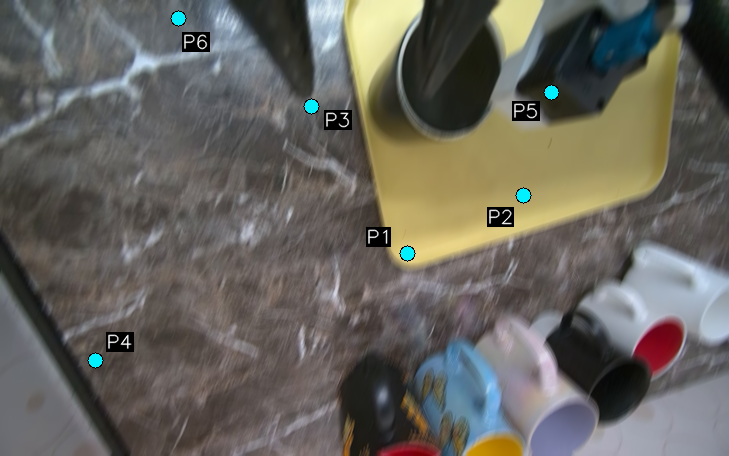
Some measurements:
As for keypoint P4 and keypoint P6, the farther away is keypoint P4.
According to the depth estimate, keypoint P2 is 32 cm from the camera.
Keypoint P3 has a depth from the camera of 25 cm.
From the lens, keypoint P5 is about 12 cm away.
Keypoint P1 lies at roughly 31 cm from the camera.
